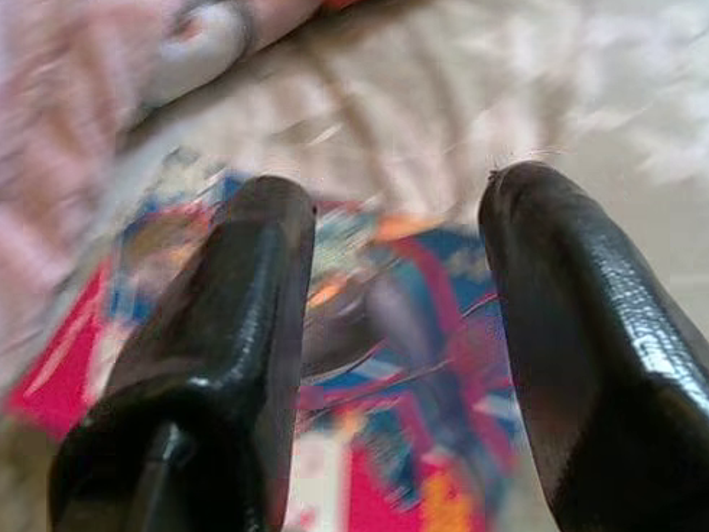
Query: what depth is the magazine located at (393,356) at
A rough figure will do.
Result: Roughly 25 centimetres
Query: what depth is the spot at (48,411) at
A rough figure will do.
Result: Roughly 26 centimetres
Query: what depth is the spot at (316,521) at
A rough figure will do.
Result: Roughly 22 centimetres
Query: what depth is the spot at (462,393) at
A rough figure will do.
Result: Roughly 24 centimetres
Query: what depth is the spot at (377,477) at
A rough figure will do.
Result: Roughly 23 centimetres
